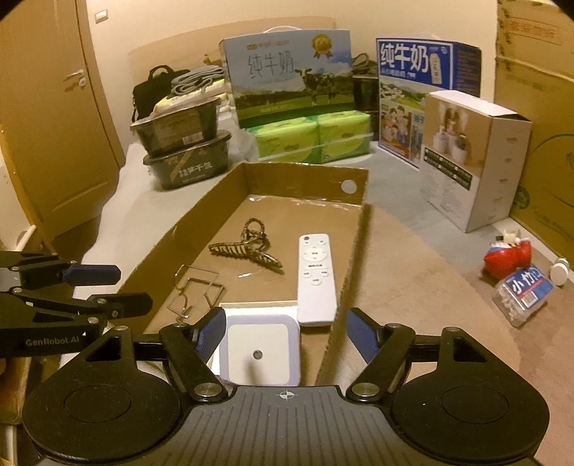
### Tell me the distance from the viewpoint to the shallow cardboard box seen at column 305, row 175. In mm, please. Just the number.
409

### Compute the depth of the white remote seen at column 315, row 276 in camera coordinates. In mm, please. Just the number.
284

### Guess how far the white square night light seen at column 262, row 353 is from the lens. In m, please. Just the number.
0.193

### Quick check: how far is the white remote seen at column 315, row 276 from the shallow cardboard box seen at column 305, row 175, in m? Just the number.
0.190

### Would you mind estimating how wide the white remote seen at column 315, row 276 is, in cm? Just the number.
3.9

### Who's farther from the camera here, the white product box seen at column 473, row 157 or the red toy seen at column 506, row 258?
white product box

